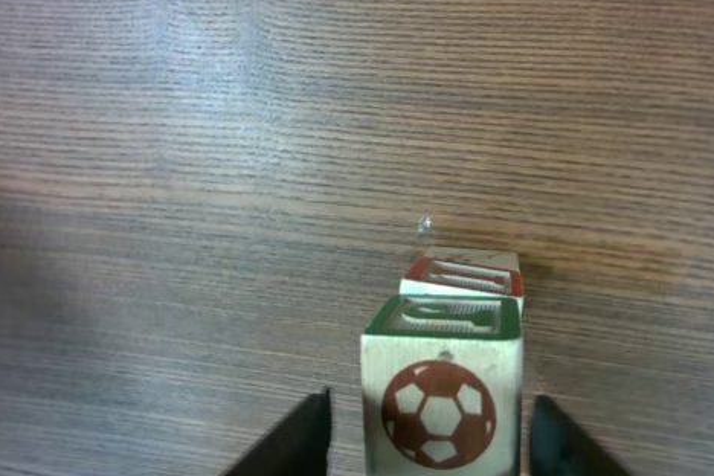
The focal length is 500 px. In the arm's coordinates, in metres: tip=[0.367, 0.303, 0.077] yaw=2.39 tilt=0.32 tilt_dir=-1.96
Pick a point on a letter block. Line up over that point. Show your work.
Letter block: pixel (440, 342)
Spot straight below the gripper: (429, 418)
Offset right in the image ≈ 0.002 m
Offset up in the image ≈ 0.017 m
Image right, in the arm's axes = (cos(yaw), sin(yaw)) = (cos(2.39), sin(2.39)) = (-0.731, 0.683)
Image up, in the arm's axes = (-sin(yaw), cos(yaw)) = (-0.683, -0.731)
Move = offset right · image right + offset up · image up = 0.002 · (-0.731, 0.683) + 0.017 · (-0.683, -0.731) = (-0.013, -0.011) m
Target = tip + move = (0.367, 0.303) + (-0.013, -0.011) = (0.354, 0.292) m
Length of the move = √((-0.013)² + (-0.011)²) = 0.017 m
Lined up before the move (within 0.02 m)? 0.017 < 0.02, so yes
